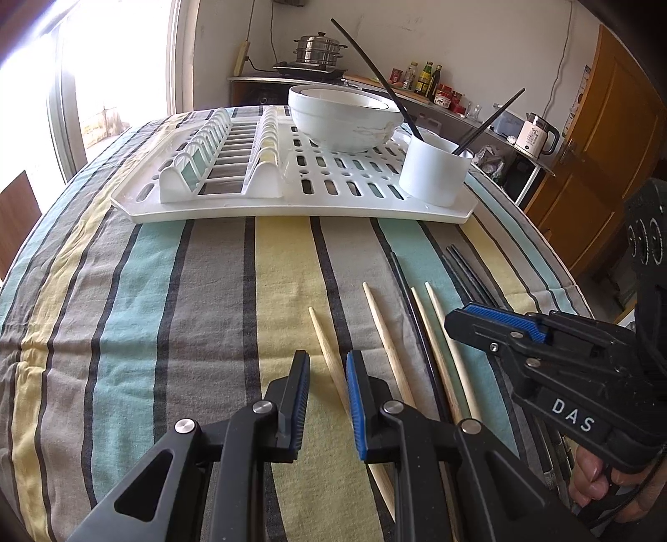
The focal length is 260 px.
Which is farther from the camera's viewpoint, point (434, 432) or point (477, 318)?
point (477, 318)

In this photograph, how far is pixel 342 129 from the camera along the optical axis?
0.249 metres

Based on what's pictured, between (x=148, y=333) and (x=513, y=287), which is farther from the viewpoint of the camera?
(x=513, y=287)

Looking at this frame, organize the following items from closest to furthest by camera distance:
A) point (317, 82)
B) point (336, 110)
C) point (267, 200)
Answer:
1. point (267, 200)
2. point (336, 110)
3. point (317, 82)

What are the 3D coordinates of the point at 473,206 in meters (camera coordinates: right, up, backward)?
(0.162, 0.096, -0.246)

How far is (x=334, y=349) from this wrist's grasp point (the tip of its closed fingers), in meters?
0.010

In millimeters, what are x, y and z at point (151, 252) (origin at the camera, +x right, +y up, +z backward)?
(-135, 30, -157)

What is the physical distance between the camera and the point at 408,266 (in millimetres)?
191

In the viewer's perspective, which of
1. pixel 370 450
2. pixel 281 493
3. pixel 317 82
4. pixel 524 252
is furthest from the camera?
pixel 317 82

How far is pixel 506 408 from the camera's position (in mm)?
129

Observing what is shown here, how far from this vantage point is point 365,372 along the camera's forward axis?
10.1 cm

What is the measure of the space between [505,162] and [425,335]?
169.1 cm

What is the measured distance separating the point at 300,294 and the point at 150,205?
157 mm

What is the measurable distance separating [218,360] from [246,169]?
20.2cm

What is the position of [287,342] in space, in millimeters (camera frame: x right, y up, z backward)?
(-24, -28, -137)

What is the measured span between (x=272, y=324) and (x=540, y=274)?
0.306 m

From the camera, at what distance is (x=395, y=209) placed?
0.206 m

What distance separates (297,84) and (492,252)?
128.8 centimetres

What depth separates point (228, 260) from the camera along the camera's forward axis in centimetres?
16.5

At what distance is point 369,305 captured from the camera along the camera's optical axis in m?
0.163

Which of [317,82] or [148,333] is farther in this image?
[317,82]

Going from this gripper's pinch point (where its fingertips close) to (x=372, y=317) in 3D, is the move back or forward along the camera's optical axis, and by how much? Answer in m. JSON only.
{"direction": "forward", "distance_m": 0.027}

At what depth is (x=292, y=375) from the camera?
0.325 ft

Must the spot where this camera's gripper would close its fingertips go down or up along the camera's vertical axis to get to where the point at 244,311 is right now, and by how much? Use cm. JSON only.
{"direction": "up", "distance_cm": 2.4}

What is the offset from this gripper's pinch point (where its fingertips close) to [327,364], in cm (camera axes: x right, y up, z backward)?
(-0.2, -0.4, -0.3)

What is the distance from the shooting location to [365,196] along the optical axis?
228mm

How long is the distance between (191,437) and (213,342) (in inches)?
2.90
